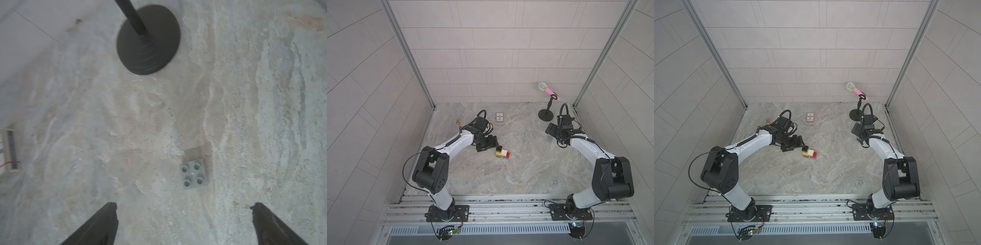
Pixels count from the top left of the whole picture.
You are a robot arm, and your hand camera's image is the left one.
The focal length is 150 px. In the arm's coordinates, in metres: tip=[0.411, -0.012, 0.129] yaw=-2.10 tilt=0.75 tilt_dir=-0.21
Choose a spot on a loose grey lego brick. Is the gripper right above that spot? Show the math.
Loose grey lego brick: at (193, 177)
Going straight down, the gripper lands at: (206, 185)
Offset right in the image ≈ -0.014 m
Offset up in the image ≈ 0.012 m
Image right, in the arm's axes = (cos(yaw), sin(yaw)) = (cos(-2.10), sin(-2.10)) = (-0.505, -0.863)
Image up, in the arm's axes = (-sin(yaw), cos(yaw)) = (0.863, -0.505)
Move = offset right × image right + offset up × image up = -0.014 × (-0.505, -0.863) + 0.012 × (0.863, -0.505) = (0.017, 0.006) m
Target = tip + move = (0.411, -0.012) + (0.017, 0.006) = (0.428, -0.006) m
Length of the move = √(0.017² + 0.006²) = 0.018 m
Lined up (within 0.02 m)? 0.018 < 0.02, so yes
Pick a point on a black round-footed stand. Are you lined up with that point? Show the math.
Black round-footed stand: at (148, 40)
Going straight down, the gripper lands at: (206, 185)
Offset right in the image ≈ -0.089 m
Offset up in the image ≈ 0.218 m
Image right, in the arm's axes = (cos(yaw), sin(yaw)) = (cos(-2.10), sin(-2.10)) = (-0.505, -0.863)
Image up, in the arm's axes = (-sin(yaw), cos(yaw)) = (0.863, -0.505)
Move = offset right × image right + offset up × image up = -0.089 × (-0.505, -0.863) + 0.218 × (0.863, -0.505) = (0.233, -0.033) m
Target = tip + move = (0.411, -0.012) + (0.233, -0.033) = (0.644, -0.045) m
Length of the move = √(0.233² + (-0.033)²) = 0.235 m
Lined up (within 0.02 m)? 0.235 ≥ 0.02, so no
